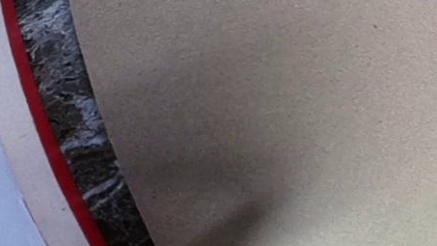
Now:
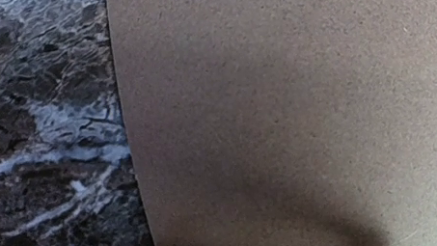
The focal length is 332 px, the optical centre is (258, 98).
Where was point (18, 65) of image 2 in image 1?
[64, 69]
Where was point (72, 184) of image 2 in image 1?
[115, 163]
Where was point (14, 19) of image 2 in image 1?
[57, 32]
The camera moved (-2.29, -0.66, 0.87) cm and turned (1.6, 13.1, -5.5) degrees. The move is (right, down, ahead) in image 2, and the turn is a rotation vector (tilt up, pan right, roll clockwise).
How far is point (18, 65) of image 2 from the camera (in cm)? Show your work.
Match in image 1: (64, 69)
Lens distortion: too large to triangulate
Depth by eye ~ 9.0 cm
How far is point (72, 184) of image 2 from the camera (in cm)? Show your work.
Match in image 1: (115, 163)
Lens distortion: too large to triangulate
Depth by eye ~ 9.5 cm
